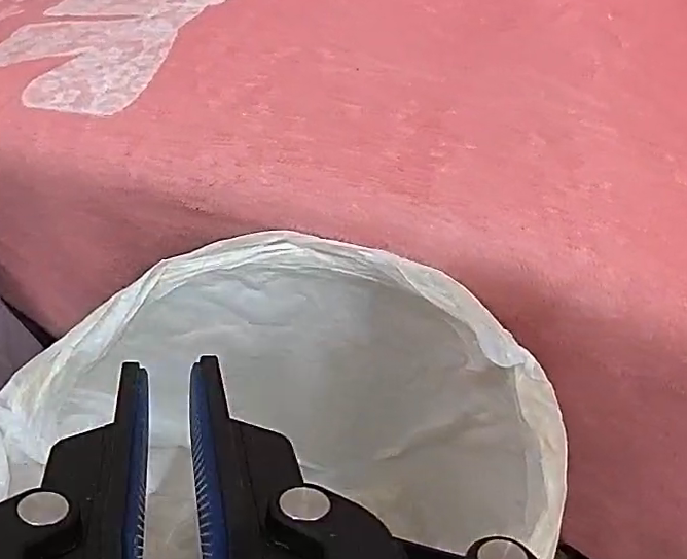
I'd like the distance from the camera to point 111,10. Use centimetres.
It's roughly 49.6 cm from the lens.
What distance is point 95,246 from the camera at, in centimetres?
About 40.5 cm from the camera.
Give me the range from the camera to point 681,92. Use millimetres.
About 322 mm.
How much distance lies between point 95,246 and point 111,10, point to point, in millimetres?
Around 235 mm.
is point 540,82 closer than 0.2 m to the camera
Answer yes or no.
no
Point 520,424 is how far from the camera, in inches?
Its depth is about 9.8 in.
